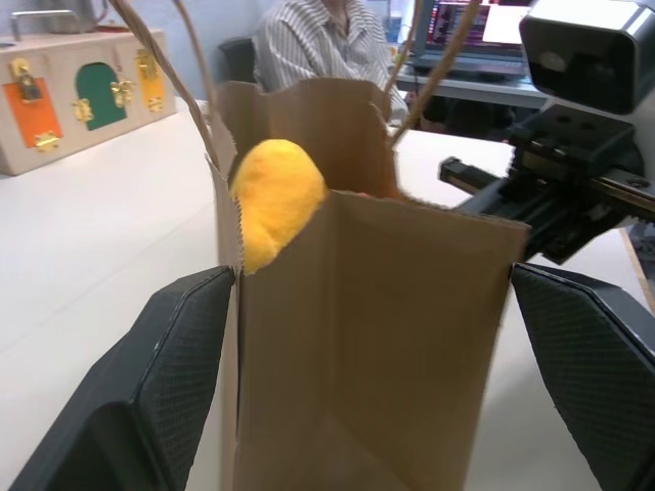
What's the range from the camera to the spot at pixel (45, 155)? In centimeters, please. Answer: Estimated at 56.2 centimeters.
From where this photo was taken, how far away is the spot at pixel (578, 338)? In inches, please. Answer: The spot at pixel (578, 338) sits about 2.9 inches away.
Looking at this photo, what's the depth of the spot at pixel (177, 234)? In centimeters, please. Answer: Close to 41.7 centimeters.
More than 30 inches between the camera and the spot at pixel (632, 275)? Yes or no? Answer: no
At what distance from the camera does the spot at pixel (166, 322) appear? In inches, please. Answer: I'd estimate 2.7 inches.
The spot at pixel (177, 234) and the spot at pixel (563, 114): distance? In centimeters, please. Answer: It comes to 35.7 centimeters.
